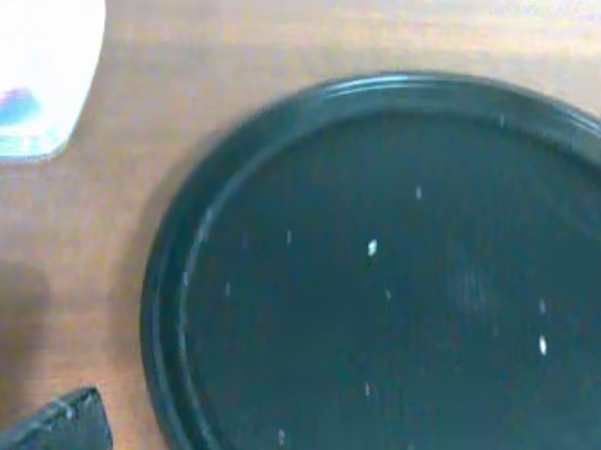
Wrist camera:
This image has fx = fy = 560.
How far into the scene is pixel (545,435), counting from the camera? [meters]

approx. 0.265 m

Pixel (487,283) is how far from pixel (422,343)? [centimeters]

approx. 5.9 cm

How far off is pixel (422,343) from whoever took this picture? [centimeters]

approx. 29.7 cm

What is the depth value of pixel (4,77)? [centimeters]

approx. 36.7 cm

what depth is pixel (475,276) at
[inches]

approx. 12.7 in

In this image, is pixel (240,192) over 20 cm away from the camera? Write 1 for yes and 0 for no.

1

